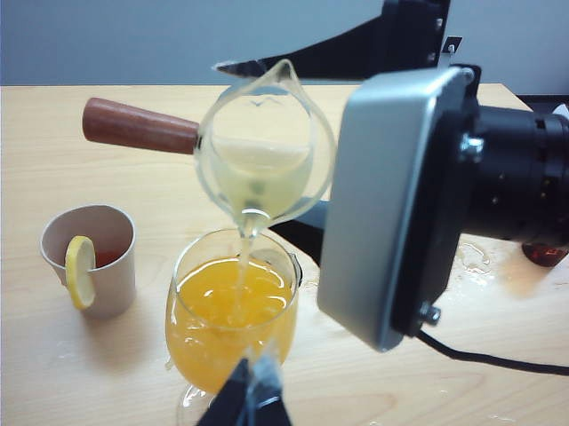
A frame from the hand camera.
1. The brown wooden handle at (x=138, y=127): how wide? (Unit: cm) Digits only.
1.6
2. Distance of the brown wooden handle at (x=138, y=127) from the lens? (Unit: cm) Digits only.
16.8
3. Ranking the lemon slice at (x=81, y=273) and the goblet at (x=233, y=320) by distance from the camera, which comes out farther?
lemon slice
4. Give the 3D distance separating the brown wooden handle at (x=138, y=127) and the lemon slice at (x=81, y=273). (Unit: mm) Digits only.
186
